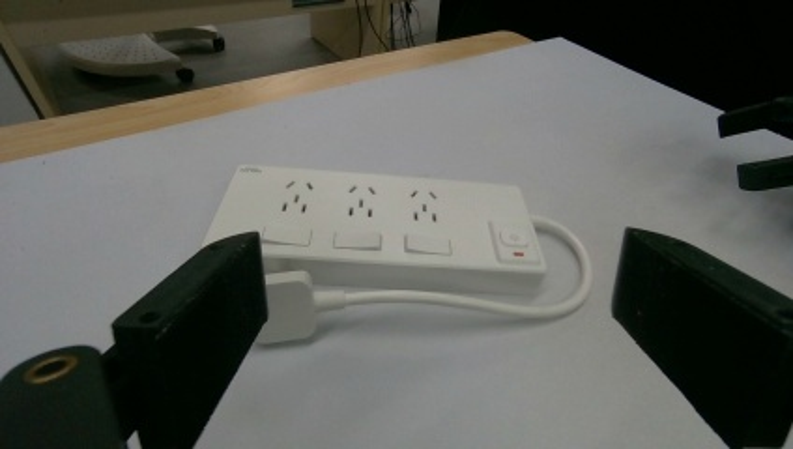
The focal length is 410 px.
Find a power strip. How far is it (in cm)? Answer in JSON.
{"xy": [378, 231], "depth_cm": 26.2}
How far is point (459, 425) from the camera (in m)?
0.203
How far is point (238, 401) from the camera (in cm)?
20.0
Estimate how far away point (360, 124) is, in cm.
40.0
